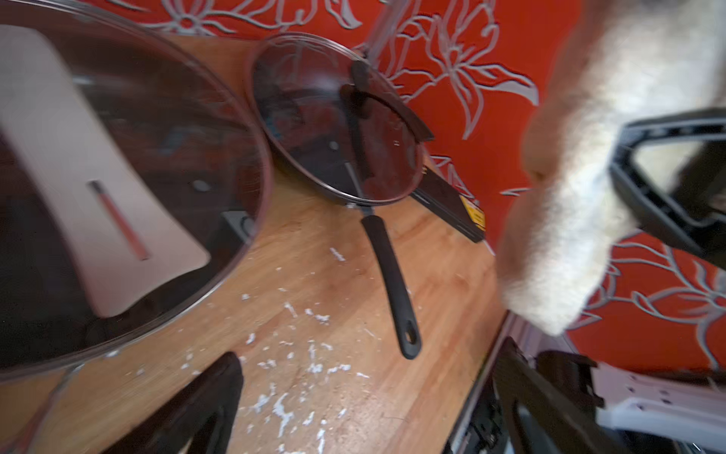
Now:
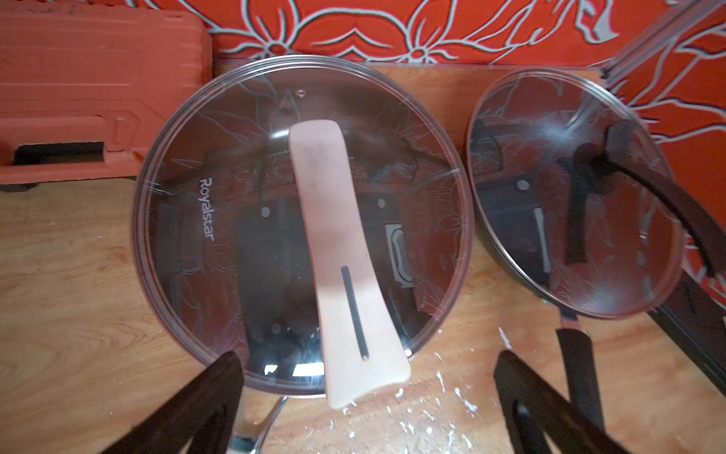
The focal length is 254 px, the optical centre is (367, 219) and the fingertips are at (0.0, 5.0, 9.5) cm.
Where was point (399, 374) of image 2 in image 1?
[193, 262]
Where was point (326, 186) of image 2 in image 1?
[31, 95]
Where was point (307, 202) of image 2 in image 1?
[9, 118]
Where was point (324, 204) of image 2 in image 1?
[35, 114]
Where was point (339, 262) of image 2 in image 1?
[84, 177]
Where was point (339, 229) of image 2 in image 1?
[72, 144]
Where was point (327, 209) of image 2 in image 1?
[44, 121]
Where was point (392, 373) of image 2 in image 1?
[184, 264]
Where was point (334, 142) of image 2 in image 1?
[28, 48]
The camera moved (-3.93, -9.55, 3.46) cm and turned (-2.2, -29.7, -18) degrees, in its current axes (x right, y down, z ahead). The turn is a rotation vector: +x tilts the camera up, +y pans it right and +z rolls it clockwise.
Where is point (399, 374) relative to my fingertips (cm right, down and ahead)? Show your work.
Match in image 1: (193, 262)
Lens distortion: small
Corrected for the turn = (193, 262) rotated by (2.2, 29.7, 18) degrees = (342, 218)
Parallax in y = 218 - 374 = -156 px
Pixels from centre = 218 - 219 = -1 px
Depth = (focal length × move down - pixels from centre × move ahead) / parallax = (254 × (-9.55) - (-1) × 3.46) / (-156) = (-2425.7 - (-3.46)) / (-156) = -2422.24 / (-156) = 15.5 cm
Right of the camera ≈ 2.0 cm
Down from the camera ≈ 8.8 cm
From the fingertips = (right, down, depth) - fingertips = (2.0, 8.8, 15.5) - (0.0, 5.0, 9.5) = (2.0, 3.8, 6.0) cm
Between the fingers? no
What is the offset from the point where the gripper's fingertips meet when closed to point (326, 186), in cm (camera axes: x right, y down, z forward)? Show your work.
Match in image 1: (31, 95)
Lens distortion: small
Corrected for the turn = (31, 95) rotated by (2.2, 29.7, 18) degrees = (287, 74)
Parallax in y = 74 - 186 = -112 px
Pixels from centre = 74 - 219 = -145 px
Depth = (focal length × move down - pixels from centre × move ahead) / parallax = (254 × (-9.55) - (-145) × 3.46) / (-112) = (-2425.7 - (-501.7)) / (-112) = -1924 / (-112) = 17.2 cm
Right of the camera = (x - centre x) × depth / focal length = (326 - 367) × 17.2 / 254 = -2.8 cm
Down from the camera = (y - centre y) × depth / focal length = (186 - 219) × 17.2 / 254 = -2.2 cm
From the fingertips = (right, down, depth) - fingertips = (-2.8, -2.2, 17.2) - (0.0, 5.0, 9.5) = (-2.8, -7.2, 7.7) cm
Between the fingers? no
